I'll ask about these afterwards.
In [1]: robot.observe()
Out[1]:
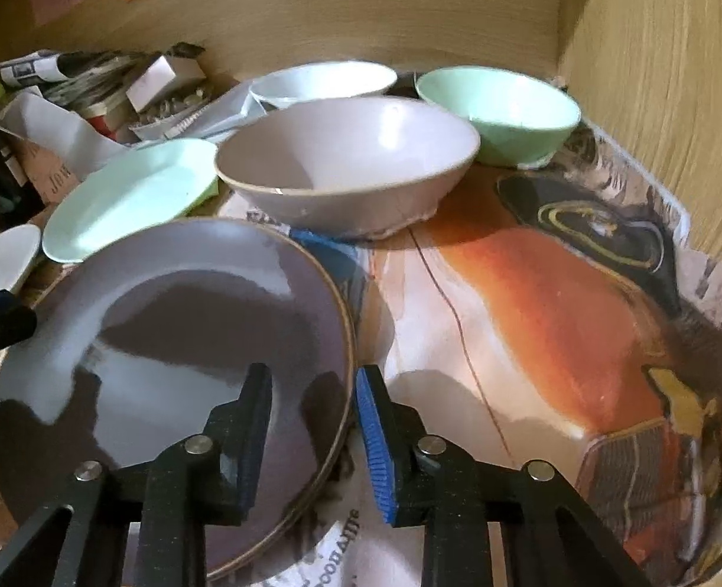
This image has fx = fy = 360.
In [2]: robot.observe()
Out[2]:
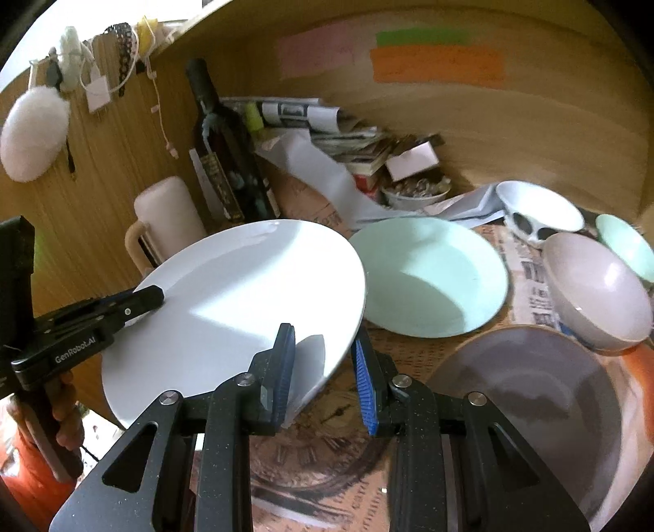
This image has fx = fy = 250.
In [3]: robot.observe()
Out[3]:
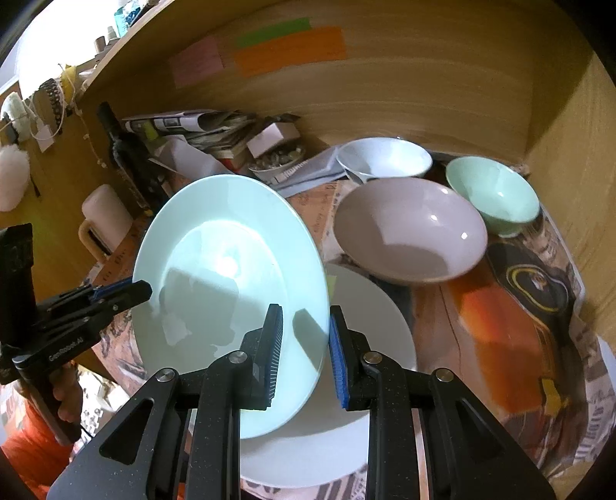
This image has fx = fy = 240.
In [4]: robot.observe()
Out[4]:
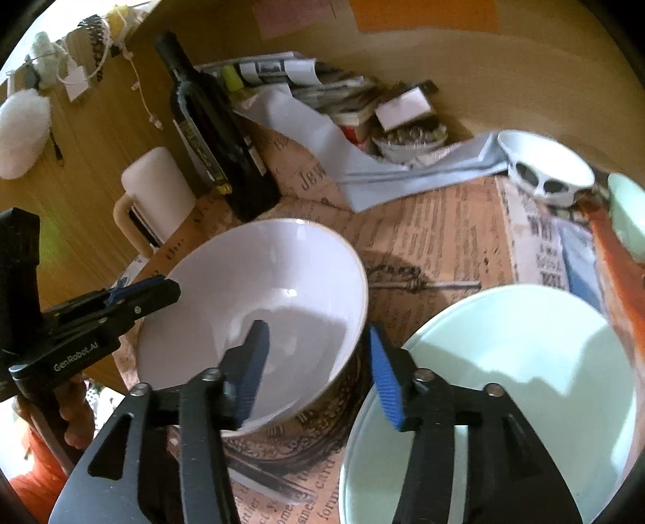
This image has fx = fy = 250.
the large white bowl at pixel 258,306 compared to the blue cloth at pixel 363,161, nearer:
The large white bowl.
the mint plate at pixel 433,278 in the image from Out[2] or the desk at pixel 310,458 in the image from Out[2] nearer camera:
The desk.
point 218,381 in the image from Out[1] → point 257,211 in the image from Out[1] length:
13.5 cm.
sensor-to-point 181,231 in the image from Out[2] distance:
29.9 cm.
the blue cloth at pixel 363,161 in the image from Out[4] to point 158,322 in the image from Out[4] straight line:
29.0 cm.
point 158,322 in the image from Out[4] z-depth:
15.8 cm.
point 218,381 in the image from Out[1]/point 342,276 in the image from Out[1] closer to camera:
Point 218,381 in the image from Out[1].
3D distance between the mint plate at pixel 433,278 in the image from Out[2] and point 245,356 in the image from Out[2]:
19.8 cm.
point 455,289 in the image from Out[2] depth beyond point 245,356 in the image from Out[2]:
8.2 cm.
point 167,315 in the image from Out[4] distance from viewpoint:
16.6 cm.
